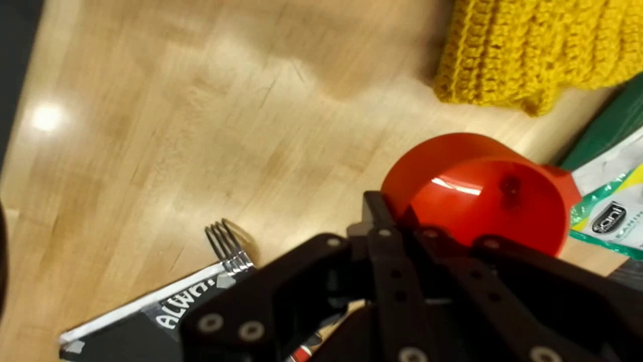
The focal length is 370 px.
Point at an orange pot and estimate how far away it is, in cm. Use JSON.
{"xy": [483, 201], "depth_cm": 19.1}
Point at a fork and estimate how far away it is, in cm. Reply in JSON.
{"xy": [226, 246], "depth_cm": 34.5}
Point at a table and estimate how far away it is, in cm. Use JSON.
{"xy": [176, 140], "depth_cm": 29.3}
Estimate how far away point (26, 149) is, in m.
0.283
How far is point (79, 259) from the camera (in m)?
0.340
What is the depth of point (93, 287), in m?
0.359
